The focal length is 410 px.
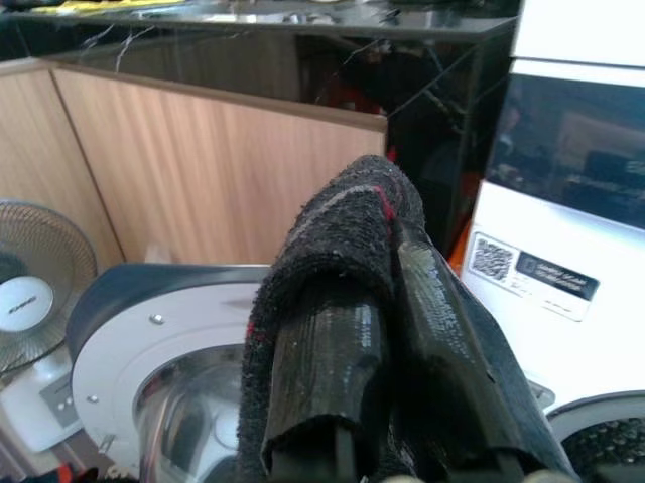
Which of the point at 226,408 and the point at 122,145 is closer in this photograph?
the point at 226,408

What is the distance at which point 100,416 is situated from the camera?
0.44 m

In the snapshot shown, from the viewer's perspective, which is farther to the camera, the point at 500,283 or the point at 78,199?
the point at 78,199

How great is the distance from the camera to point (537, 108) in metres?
0.29

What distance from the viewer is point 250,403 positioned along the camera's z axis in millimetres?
73

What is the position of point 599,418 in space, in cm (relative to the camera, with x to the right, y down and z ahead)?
(23.9, 15.7, 35.1)

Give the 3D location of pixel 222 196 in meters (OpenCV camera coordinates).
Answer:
(-0.194, -0.077, 0.788)

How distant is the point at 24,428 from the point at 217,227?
0.62m

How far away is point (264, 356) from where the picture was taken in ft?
0.22

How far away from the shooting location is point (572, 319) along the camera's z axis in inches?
12.38

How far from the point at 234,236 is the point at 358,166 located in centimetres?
74.5

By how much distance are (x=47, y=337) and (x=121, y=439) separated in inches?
19.40

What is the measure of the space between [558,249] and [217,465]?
33.5 centimetres

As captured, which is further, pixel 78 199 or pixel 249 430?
pixel 78 199

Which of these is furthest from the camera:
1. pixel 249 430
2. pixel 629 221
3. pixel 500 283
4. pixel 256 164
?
pixel 256 164

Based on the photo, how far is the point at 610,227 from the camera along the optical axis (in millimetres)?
274

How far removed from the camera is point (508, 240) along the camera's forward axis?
1.072 feet

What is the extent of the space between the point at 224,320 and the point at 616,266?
0.30 m

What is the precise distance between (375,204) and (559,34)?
277mm

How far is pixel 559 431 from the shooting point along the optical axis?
381 mm

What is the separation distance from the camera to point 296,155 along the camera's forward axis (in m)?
0.61

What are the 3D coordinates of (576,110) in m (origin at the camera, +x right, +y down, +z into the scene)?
(0.171, -0.085, 0.272)

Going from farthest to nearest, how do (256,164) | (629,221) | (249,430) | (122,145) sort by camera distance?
(122,145) > (256,164) > (629,221) > (249,430)
